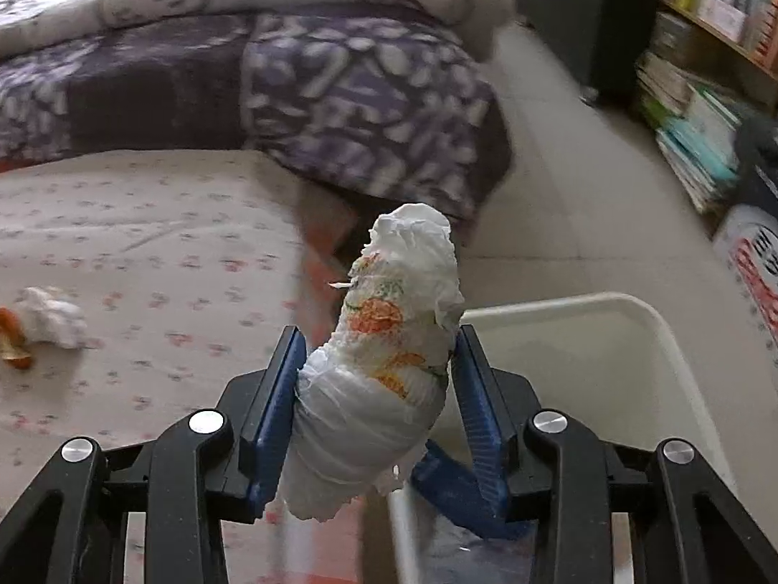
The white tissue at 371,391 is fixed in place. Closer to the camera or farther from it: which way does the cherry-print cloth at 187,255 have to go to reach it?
closer

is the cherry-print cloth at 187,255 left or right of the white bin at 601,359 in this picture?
left

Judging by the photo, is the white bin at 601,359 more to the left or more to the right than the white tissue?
right

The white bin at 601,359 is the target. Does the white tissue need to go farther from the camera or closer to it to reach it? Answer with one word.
farther

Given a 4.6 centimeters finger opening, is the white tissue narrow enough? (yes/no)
Yes.

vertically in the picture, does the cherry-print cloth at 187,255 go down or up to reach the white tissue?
down

